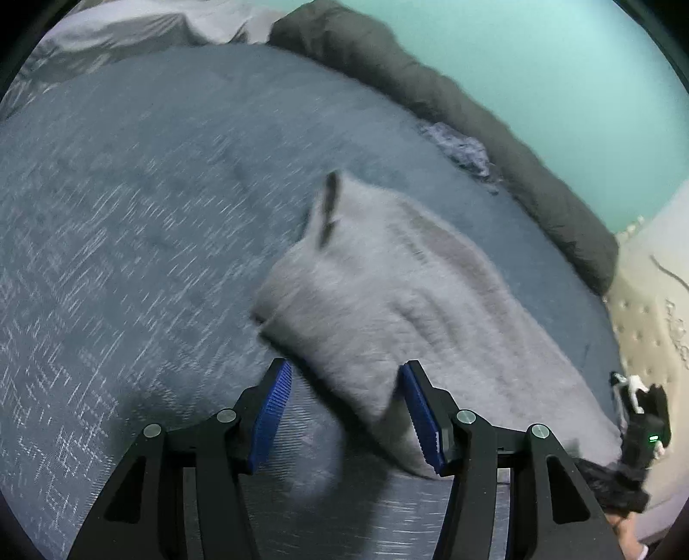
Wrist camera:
* **measured depth of the point at 447,204:** 15.0 inches
* **distance from the point at 408,432 to the point at 447,204:** 14.1 inches
* **the point at 500,105 range from camera:** 28.8 inches
